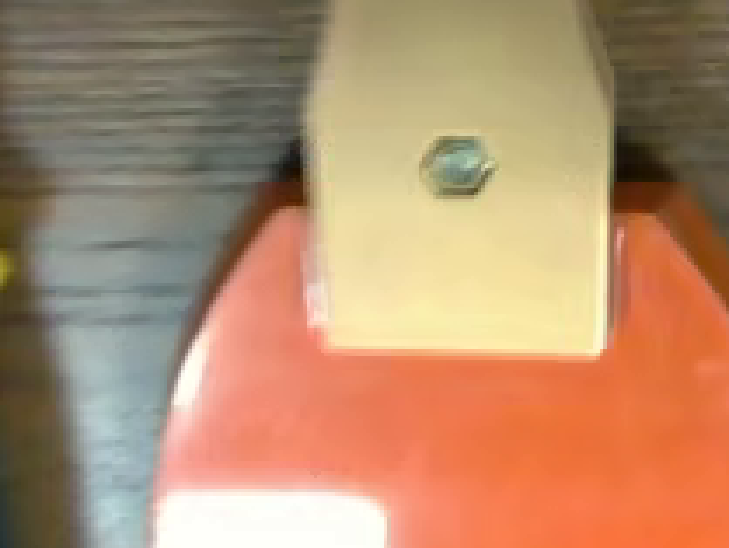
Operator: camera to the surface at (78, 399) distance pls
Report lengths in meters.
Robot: 0.170 meters
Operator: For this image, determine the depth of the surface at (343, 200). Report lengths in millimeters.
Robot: 128 millimeters
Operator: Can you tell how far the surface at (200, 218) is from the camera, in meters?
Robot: 0.152 meters
